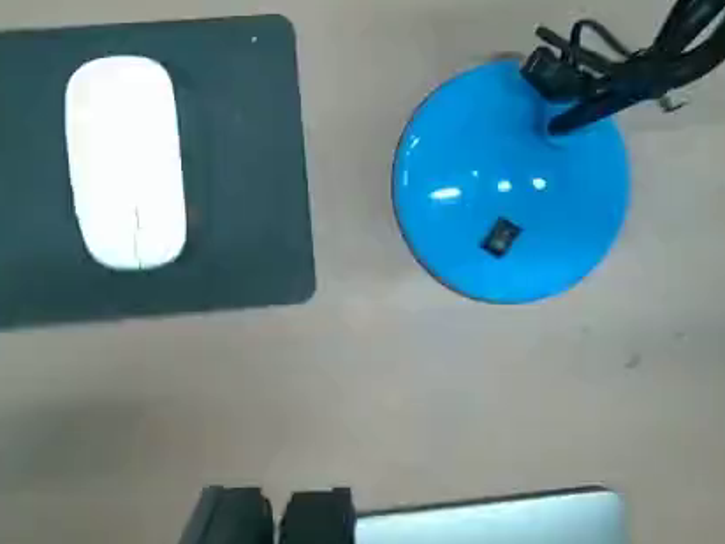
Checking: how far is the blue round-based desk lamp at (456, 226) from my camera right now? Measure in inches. I'd say 15.6 inches.
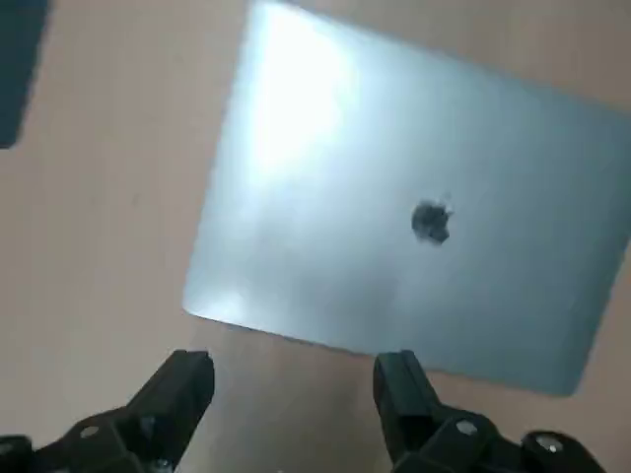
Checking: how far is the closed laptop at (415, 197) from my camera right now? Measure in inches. I'd say 11.0 inches.
